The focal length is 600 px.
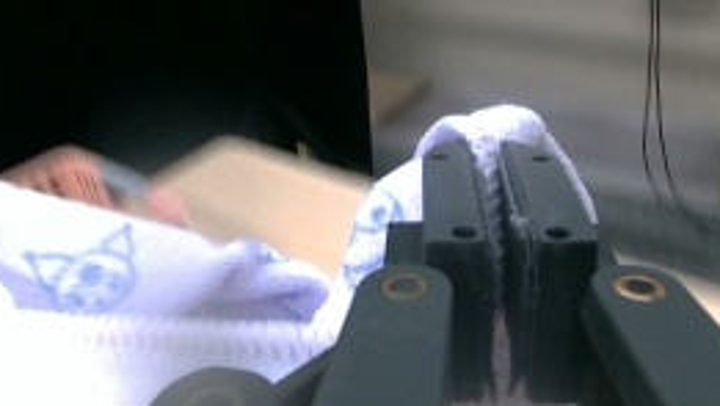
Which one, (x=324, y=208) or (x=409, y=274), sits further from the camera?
(x=324, y=208)

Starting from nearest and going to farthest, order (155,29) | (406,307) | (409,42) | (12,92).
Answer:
(406,307), (12,92), (155,29), (409,42)

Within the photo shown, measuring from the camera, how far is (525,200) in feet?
0.289

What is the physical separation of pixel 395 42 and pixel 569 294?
5.789 feet

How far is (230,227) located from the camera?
2.001 feet

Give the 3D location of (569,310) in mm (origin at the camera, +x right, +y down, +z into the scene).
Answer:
(27, 14, 77)

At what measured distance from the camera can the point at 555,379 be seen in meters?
0.080

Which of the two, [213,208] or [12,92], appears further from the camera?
[12,92]

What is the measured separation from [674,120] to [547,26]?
0.391 metres

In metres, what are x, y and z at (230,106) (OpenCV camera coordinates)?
(-0.350, -0.267, 1.673)

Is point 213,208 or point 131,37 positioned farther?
point 131,37

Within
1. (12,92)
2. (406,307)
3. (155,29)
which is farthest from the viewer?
(155,29)

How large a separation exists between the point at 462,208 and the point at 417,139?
6.356ft

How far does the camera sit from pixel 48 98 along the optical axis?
133.6cm

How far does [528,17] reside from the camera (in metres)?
1.458

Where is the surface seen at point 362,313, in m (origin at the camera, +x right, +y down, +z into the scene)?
(0.001, 0.012, 0.068)

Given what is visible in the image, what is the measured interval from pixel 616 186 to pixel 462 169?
162.3 cm

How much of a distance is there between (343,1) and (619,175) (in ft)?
2.915

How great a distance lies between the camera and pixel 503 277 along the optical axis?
90 mm

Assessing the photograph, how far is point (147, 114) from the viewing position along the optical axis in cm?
151.0

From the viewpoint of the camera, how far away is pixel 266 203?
63.6 cm

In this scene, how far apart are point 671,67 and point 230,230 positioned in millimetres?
1156

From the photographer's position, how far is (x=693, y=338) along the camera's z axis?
0.059 metres
